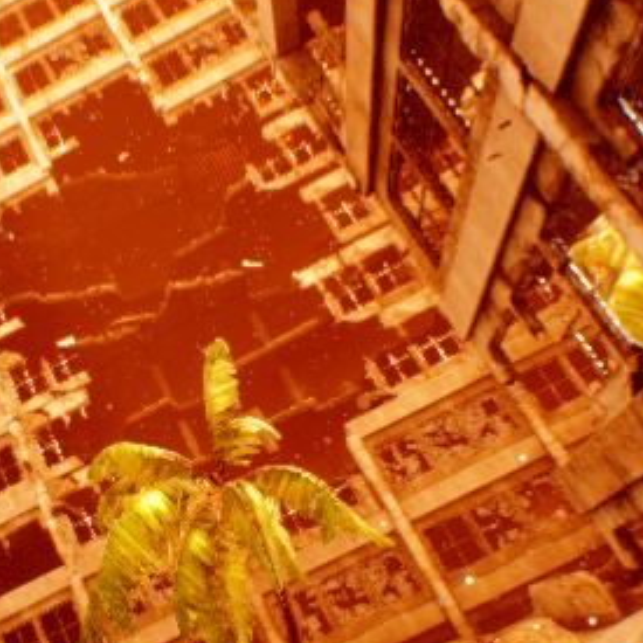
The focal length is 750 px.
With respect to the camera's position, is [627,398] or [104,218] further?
[104,218]

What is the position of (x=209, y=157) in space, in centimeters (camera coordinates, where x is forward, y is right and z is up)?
(3391, -510, 689)

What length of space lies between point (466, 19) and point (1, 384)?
867 inches

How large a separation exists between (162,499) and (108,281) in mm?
25753

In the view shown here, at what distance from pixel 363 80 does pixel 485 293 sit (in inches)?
131

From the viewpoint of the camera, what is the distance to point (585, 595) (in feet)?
57.3

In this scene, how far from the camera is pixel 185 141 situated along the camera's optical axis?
107 feet

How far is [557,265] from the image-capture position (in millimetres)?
8827

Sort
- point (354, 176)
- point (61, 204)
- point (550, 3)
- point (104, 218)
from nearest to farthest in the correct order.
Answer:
point (550, 3) < point (354, 176) < point (104, 218) < point (61, 204)

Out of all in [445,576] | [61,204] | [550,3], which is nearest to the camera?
[550,3]

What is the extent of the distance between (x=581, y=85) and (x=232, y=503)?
24.1ft

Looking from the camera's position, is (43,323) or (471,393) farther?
(43,323)

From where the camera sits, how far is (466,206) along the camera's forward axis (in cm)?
1027

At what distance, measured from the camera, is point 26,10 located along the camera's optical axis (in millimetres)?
33937

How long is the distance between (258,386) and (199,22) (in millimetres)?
14890

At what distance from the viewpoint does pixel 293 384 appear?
107 ft

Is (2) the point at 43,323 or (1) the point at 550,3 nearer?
(1) the point at 550,3

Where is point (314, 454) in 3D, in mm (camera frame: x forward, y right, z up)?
(35666, -431, -6452)

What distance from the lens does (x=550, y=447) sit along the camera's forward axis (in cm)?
2379

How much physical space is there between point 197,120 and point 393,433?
19242mm

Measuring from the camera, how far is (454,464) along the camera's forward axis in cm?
2383

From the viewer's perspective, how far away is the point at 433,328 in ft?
95.5

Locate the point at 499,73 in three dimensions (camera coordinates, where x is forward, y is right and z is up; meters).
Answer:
(7.99, 1.56, 2.22)
